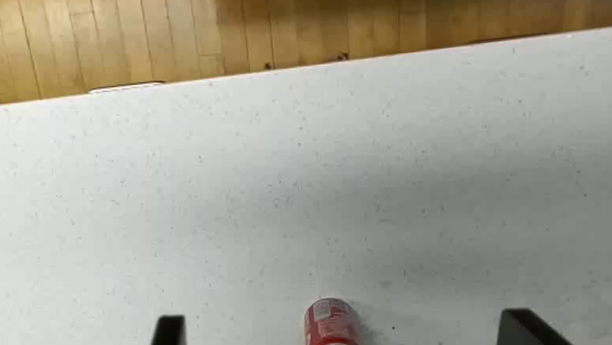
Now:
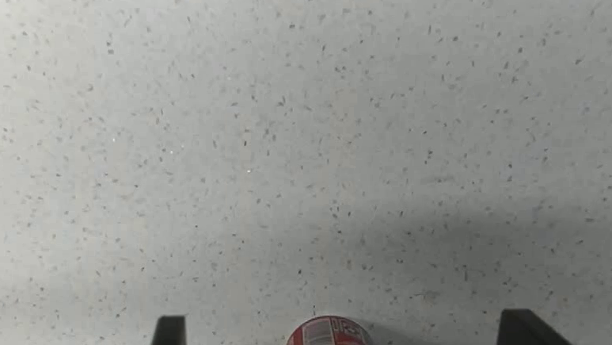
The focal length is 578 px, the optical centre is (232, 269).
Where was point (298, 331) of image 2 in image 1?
[311, 308]
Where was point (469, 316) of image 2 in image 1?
[408, 294]
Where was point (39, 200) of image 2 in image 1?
[161, 241]
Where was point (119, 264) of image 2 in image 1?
[207, 274]
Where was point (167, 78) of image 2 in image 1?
[232, 174]
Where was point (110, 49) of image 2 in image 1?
[200, 160]
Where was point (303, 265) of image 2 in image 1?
[312, 270]
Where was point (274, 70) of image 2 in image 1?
[290, 167]
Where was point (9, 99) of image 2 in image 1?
[145, 188]
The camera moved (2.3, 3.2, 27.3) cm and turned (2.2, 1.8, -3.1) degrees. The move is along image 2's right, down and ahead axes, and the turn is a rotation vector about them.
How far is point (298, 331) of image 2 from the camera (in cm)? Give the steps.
Match in image 1: (311, 308)
Lens distortion: small
Corrected for the turn = (311, 308) rotated by (-2.2, -1.8, 3.1) degrees = (290, 334)
Shift in x = 290 - 298 = -8 px, too small to triangulate
Estimated depth ≈ 35.3 cm
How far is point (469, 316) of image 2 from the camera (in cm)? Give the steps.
Match in image 1: (408, 294)
Lens distortion: small
Corrected for the turn = (408, 294) rotated by (-2.2, -1.8, 3.1) degrees = (387, 325)
Shift in x = 387 - 469 = -82 px
Pixels from centre = 387 - 232 = 155 px
Depth = (focal length * move right - pixels from centre * move ahead) / shift = (578 * 2.3 - 155 * 27.3) / (-82) = (1329.4 - 4231.5) / (-82) = -2902.1 / (-82) = 35.4 cm
